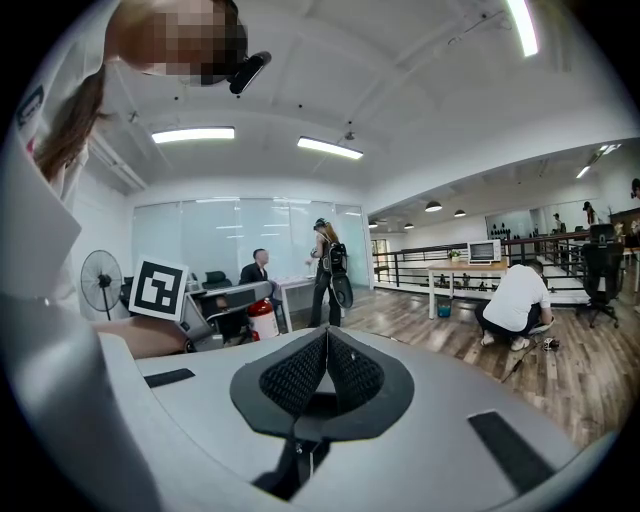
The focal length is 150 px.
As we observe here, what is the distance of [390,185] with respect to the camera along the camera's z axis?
131.70 inches

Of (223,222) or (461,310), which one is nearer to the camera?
(461,310)

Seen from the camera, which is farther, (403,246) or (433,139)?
(403,246)

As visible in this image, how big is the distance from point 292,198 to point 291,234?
0.806 meters

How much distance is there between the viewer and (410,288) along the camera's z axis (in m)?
3.281

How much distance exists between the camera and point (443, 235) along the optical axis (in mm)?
4601

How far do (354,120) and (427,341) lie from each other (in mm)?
3885

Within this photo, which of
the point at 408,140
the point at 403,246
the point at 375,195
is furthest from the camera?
the point at 403,246

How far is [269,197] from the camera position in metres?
2.906

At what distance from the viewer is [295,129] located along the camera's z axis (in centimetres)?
246.3

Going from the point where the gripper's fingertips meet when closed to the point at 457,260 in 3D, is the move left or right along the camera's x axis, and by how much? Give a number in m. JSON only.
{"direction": "right", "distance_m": 1.890}

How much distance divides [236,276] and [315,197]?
2.415 metres

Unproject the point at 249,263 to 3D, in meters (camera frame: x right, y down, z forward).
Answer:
(-1.512, 0.165, 2.707)

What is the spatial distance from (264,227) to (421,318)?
317.3 cm

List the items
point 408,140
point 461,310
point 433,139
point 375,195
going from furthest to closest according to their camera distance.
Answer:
point 375,195
point 408,140
point 433,139
point 461,310

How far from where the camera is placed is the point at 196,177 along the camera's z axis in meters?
2.226

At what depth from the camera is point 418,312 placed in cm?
214.3

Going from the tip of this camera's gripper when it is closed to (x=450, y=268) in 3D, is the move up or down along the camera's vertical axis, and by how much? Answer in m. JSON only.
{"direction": "down", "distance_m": 0.115}

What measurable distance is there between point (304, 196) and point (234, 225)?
5.335ft

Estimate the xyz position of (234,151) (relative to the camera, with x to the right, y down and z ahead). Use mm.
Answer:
(-1996, -2202, 2547)

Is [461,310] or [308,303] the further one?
[308,303]

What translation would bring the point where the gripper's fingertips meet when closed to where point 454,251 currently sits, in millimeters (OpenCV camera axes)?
(1870, -104, 1753)

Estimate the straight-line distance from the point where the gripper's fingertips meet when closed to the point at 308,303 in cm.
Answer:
322.9

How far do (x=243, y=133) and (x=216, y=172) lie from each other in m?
0.943

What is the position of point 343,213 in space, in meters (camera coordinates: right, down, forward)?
(0.393, -1.073, 3.825)

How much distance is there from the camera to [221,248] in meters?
2.472

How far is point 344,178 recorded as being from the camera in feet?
12.476
